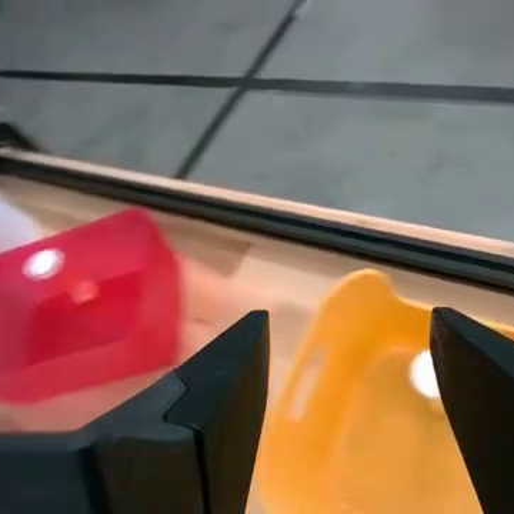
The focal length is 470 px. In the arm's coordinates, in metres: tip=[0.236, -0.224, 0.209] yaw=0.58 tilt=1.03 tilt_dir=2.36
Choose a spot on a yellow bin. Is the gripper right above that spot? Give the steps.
Yellow bin: at (361, 456)
Going straight down, the gripper lands at: (451, 490)
Offset right in the picture ~ -0.052 m
Offset up in the picture ~ 0.023 m
Picture right, in the arm's axes = (cos(yaw), sin(yaw)) = (cos(0.58), sin(0.58)) = (0.836, 0.548)
Picture up, in the arm's axes = (-sin(yaw), cos(yaw)) = (-0.548, 0.836)
Move = offset right * picture right + offset up * picture up = -0.052 * (0.836, 0.548) + 0.023 * (-0.548, 0.836) = (-0.056, -0.009) m
Target = tip + move = (0.236, -0.224) + (-0.056, -0.009) = (0.180, -0.233) m
Distance to move = sqrt((-0.056)**2 + (-0.009)**2) = 0.057 m
Lined up (within 0.02 m)? 0.057 >= 0.02, so no
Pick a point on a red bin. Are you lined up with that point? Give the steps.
Red bin: at (66, 327)
Going straight down, the gripper lands at: (451, 490)
Offset right in the picture ~ -0.326 m
Offset up in the picture ~ 0.154 m
Picture right, in the arm's axes = (cos(yaw), sin(yaw)) = (cos(0.58), sin(0.58)) = (0.836, 0.548)
Picture up, in the arm's axes = (-sin(yaw), cos(yaw)) = (-0.548, 0.836)
Move = offset right * picture right + offset up * picture up = -0.326 * (0.836, 0.548) + 0.154 * (-0.548, 0.836) = (-0.357, -0.050) m
Target = tip + move = (0.236, -0.224) + (-0.357, -0.050) = (-0.121, -0.274) m
Distance to move = sqrt((-0.357)**2 + (-0.050)**2) = 0.360 m
Lined up (within 0.02 m)? 0.360 >= 0.02, so no
